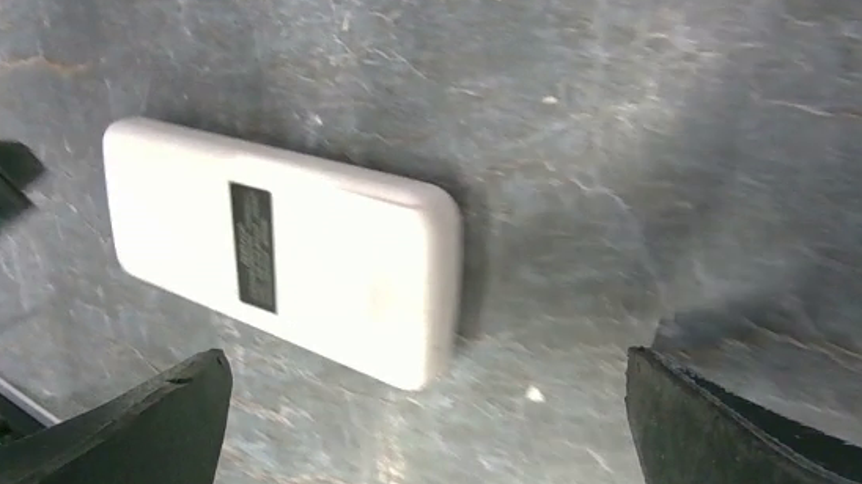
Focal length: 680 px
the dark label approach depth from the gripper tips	0.056 m
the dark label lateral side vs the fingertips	left
